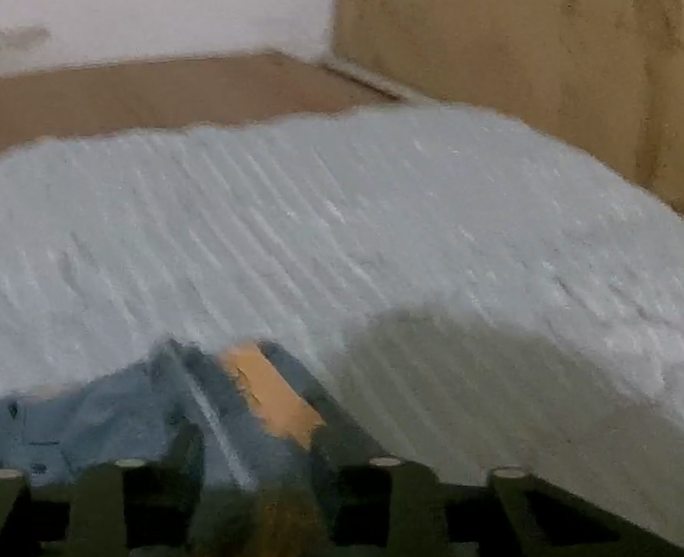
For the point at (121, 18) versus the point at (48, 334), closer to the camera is the point at (48, 334).
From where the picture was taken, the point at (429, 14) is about 111.6 cm away.
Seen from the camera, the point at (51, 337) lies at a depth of 28.9 cm.
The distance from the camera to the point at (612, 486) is 22.5 cm.
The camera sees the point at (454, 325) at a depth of 33.2 cm.
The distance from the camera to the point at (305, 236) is 41.5 cm.
